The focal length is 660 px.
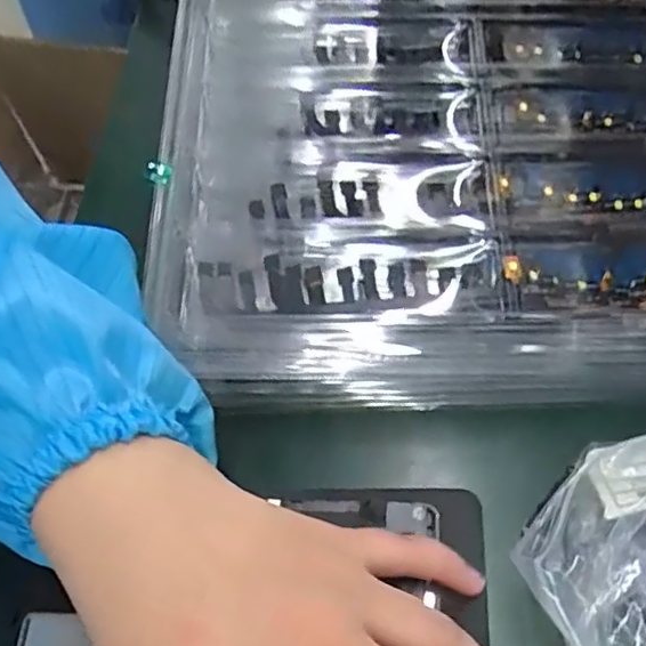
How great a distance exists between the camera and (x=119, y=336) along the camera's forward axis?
214 mm

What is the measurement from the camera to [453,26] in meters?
0.334

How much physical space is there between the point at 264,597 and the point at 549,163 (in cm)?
21.5

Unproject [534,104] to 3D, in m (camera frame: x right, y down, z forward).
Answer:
(0.095, -0.094, 0.312)

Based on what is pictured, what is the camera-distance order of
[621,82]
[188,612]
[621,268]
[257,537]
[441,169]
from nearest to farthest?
[188,612]
[257,537]
[621,268]
[441,169]
[621,82]

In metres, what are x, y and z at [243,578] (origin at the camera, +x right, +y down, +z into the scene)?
(-0.022, 0.072, 0.176)

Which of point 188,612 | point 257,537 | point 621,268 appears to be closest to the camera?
point 188,612

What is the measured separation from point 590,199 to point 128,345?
19.6 cm

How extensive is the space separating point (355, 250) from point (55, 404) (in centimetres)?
12.7

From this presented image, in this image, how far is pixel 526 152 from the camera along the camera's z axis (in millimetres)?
292

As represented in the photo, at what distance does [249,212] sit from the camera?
0.957ft

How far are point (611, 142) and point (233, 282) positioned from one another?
173 millimetres

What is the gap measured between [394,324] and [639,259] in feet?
0.329

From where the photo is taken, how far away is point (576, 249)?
0.870 feet

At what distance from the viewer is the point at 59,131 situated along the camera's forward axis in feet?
2.540

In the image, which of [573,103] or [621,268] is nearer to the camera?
[621,268]

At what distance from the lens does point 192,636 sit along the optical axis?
163mm

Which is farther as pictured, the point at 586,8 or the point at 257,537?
the point at 586,8

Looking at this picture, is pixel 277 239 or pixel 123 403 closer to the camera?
pixel 123 403

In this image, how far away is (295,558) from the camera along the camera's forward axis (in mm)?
185

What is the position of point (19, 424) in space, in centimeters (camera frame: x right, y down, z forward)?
(-8.7, 3.1, 19.4)

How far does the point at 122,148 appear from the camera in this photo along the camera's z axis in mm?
412

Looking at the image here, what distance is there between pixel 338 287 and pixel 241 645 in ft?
0.475
